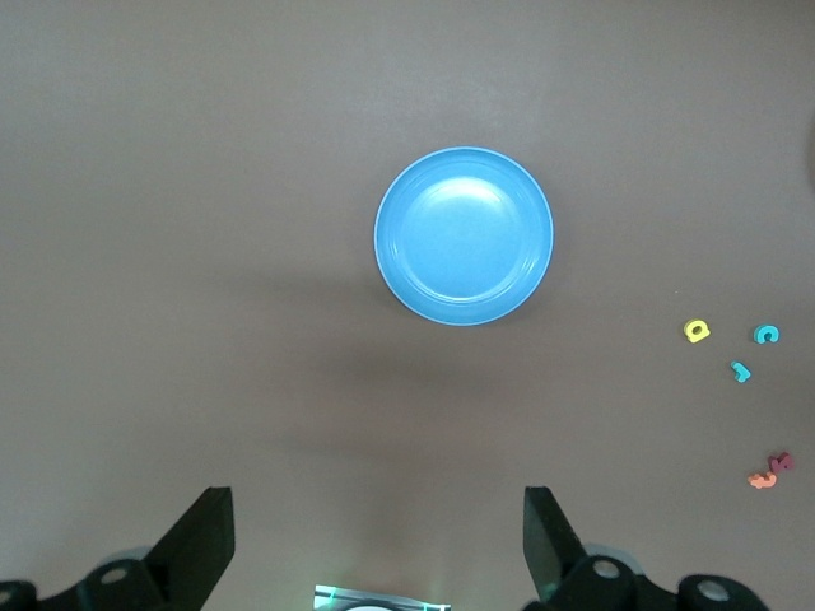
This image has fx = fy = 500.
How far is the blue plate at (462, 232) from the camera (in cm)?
55.3
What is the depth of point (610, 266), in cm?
57.2
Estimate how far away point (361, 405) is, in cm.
62.5
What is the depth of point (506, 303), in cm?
56.6
